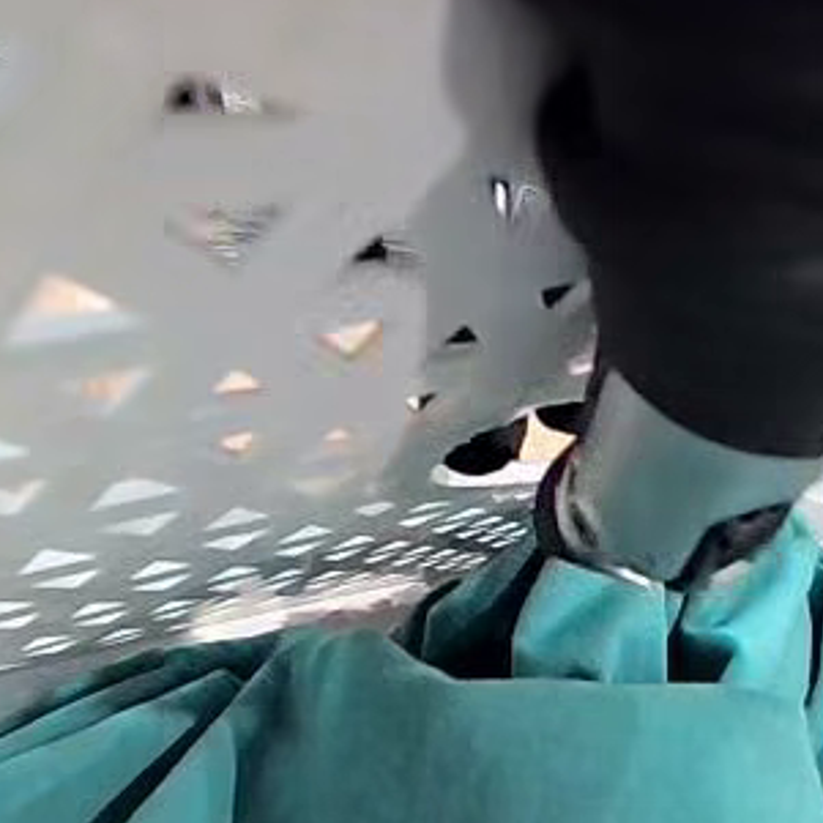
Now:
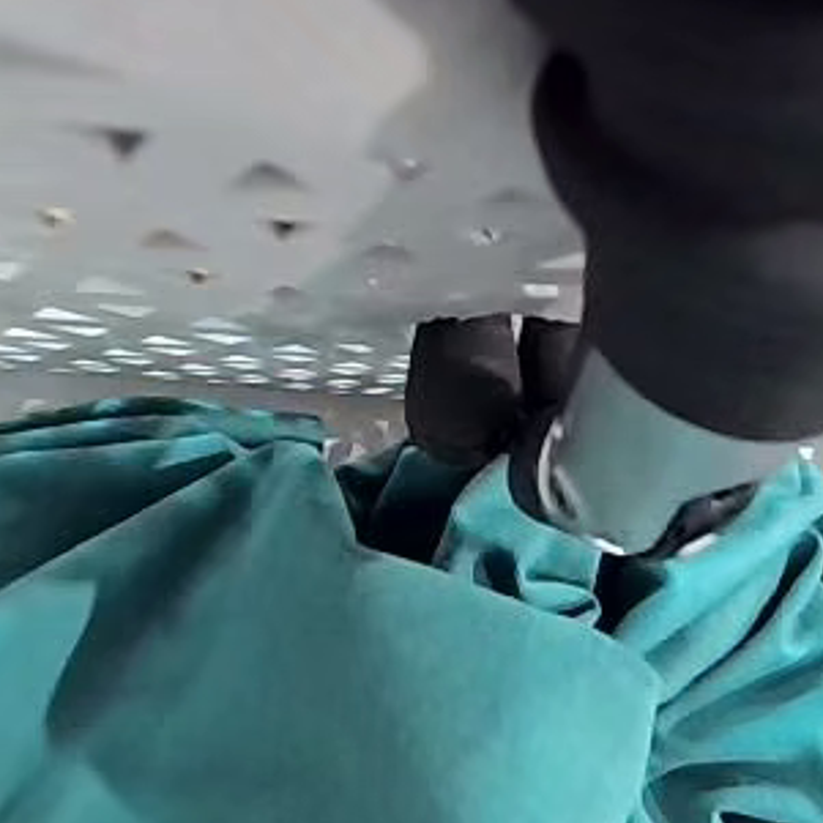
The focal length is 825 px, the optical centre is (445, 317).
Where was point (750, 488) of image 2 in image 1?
on the gripper
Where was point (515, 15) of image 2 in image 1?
on the gripper
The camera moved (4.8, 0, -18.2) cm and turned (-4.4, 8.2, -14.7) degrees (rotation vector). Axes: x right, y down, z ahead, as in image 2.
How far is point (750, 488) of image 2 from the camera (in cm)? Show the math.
Match in image 1: it moves with the camera, so can't triangulate
Depth ≈ 9.3 cm
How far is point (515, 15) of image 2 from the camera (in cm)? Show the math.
Match in image 1: it moves with the camera, so can't triangulate
Depth ≈ 5.5 cm
